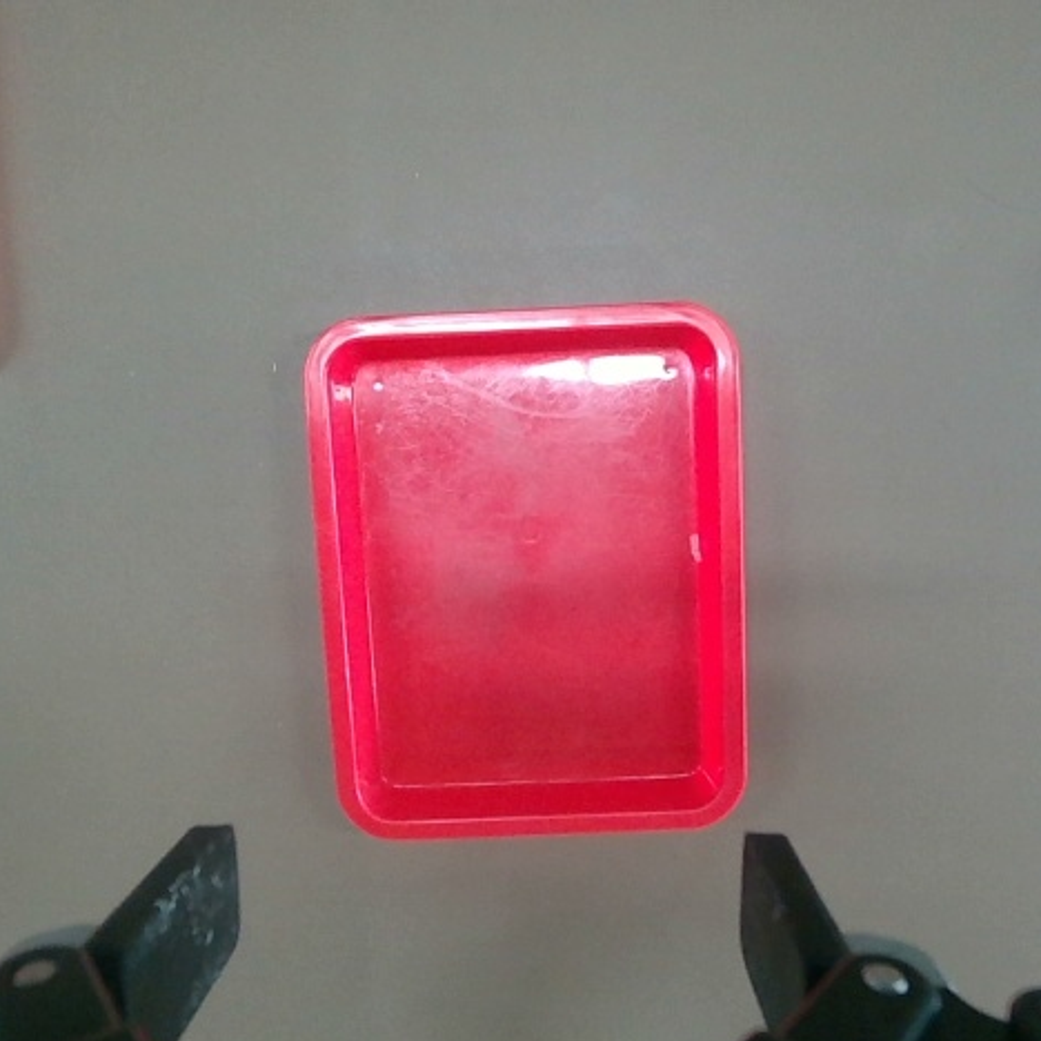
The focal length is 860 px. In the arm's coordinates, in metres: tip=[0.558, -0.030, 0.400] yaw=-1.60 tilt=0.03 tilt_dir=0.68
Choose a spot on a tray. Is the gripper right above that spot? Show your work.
Tray: at (528, 472)
Spot straight below the gripper: (546, 572)
Error right in the picture ≈ -0.011 m
Error up in the picture ≈ 0.065 m
Picture right, in the arm's axes = (cos(yaw), sin(yaw)) = (cos(-1.60), sin(-1.60)) = (-0.029, -1.000)
Picture up, in the arm's axes = (-sin(yaw), cos(yaw)) = (1.000, -0.029)
Move = error right · picture right + error up · picture up = -0.011 · (-0.029, -1.000) + 0.065 · (1.000, -0.029) = (0.065, 0.009) m
New position = tip + move = (0.558, -0.030) + (0.065, 0.009) = (0.623, -0.021) m
Distance to move = √(0.065² + 0.009²) = 0.066 m
Lined up (within 0.02 m)? 0.066 ≥ 0.02, so no
